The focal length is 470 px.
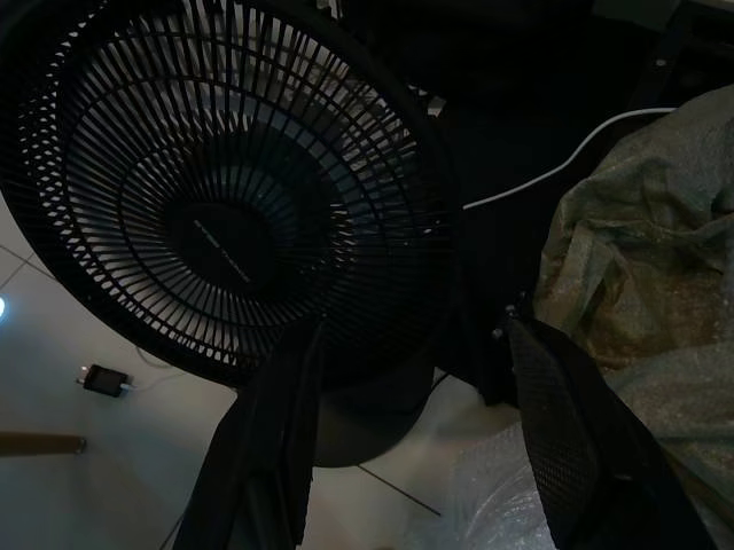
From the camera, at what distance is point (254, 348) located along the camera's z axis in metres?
0.40

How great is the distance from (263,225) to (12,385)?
28.72 inches

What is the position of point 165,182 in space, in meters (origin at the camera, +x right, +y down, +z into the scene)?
(-0.134, -0.056, 0.302)

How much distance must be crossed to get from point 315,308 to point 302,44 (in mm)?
191

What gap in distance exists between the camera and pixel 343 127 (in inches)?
10.11

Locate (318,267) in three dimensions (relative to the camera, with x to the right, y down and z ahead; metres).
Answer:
(-0.037, -0.001, 0.327)

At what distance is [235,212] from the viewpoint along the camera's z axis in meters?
0.30

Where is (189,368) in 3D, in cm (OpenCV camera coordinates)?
(-15.7, 8.5, 40.3)

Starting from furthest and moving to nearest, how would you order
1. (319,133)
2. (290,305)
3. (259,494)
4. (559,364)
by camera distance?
1. (290,305)
2. (319,133)
3. (559,364)
4. (259,494)

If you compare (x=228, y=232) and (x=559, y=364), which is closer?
(x=559, y=364)

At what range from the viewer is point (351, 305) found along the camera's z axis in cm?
35.0

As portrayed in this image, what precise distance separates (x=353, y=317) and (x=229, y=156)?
0.15 m

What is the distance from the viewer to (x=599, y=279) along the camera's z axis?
0.41m

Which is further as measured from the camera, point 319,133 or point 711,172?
point 711,172

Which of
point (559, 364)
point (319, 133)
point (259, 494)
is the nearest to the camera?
point (259, 494)

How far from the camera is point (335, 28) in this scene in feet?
0.72

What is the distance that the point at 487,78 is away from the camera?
0.84 meters

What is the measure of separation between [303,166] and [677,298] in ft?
1.29

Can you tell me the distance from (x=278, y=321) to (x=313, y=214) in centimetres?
11.2

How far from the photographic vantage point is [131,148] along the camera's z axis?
291 millimetres

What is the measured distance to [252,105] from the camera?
257 mm

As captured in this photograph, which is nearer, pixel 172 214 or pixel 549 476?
pixel 549 476

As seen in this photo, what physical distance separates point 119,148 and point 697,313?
0.51m
